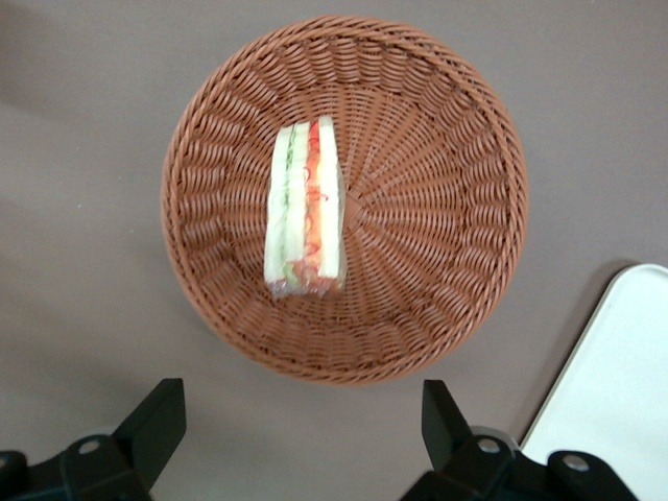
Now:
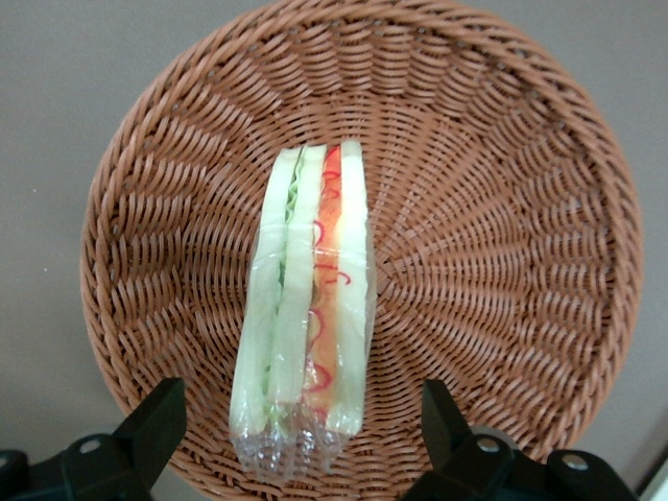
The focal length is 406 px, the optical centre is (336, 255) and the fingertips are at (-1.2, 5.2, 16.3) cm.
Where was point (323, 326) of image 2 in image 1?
[312, 223]
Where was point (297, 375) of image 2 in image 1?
[299, 249]
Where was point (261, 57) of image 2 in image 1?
[260, 69]
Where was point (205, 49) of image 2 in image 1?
[225, 68]
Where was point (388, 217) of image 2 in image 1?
[357, 166]
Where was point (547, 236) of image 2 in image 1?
[470, 167]
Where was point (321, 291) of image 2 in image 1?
[311, 205]
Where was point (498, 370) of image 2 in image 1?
[450, 268]
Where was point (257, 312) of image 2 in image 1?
[274, 219]
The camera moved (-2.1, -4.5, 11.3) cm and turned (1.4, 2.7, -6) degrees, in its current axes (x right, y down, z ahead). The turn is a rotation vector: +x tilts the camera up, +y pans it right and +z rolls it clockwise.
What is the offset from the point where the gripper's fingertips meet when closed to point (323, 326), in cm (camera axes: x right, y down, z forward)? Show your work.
Match in image 1: (312, 223)
Lens distortion: small
Without the rotation = (312, 223) rotated by (-1.4, -2.7, 6) degrees = (296, 230)
Disparity in y = 230 − 326 = -96 px
Pixels from centre = 230 − 255 = -25 px
Depth = (focal length × move down − pixels from centre × move ahead) / disparity = (406 × (-4.5) − (-25) × 11.3) / (-96) = (-1827 − (-282.5)) / (-96) = -1544.5 / (-96) = 16.1 cm
Right of the camera = (x − centre x) × depth / focal length = (323 − 336) × 16.1 / 406 = -0.5 cm
Down from the camera = (y − centre y) × depth / focal length = (326 − 255) × 16.1 / 406 = 2.8 cm
From the fingertips = (right, down, depth) − fingertips = (-0.5, 2.8, 16.1) − (-1.2, 5.2, 16.3) = (0.7, -2.4, -0.2) cm
Would closing now pinch that exact spot? no
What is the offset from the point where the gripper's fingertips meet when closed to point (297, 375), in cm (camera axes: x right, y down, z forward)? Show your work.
Match in image 1: (299, 249)
Lens distortion: small
Without the rotation = (299, 249) rotated by (-1.4, -2.7, 6) degrees = (280, 254)
Disparity in y = 254 − 375 = -121 px
Pixels from centre = 254 − 255 = -1 px
Depth = (focal length × move down − pixels from centre × move ahead) / disparity = (406 × (-4.5) − (-1) × 11.3) / (-121) = (-1827 − (-11.3)) / (-121) = -1815.7 / (-121) = 15.0 cm
Right of the camera = (x − centre x) × depth / focal length = (297 − 336) × 15.0 / 406 = -1.4 cm
Down from the camera = (y − centre y) × depth / focal length = (375 − 255) × 15.0 / 406 = 4.4 cm
From the fingertips = (right, down, depth) − fingertips = (-1.4, 4.4, 15.0) − (-1.2, 5.2, 16.3) = (-0.2, -0.8, -1.3) cm
Would closing now pinch that exact spot? maybe
